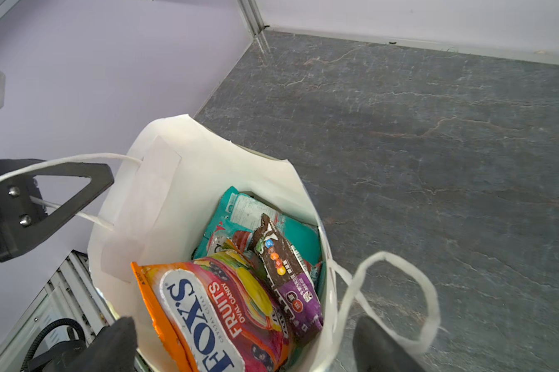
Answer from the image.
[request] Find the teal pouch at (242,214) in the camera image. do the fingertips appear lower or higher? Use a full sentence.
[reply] In the camera image, the fingertips appear lower than the teal pouch at (242,214).
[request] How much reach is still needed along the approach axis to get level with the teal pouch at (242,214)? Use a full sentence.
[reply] Depth-wise, along the approach, the teal pouch at (242,214) lies in front of the fingers by 0.221 m.
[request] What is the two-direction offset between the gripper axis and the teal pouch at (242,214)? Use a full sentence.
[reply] To center the teal pouch at (242,214) on the tool axis, the gripper moves 0.001 m to the left and 0.103 m down.
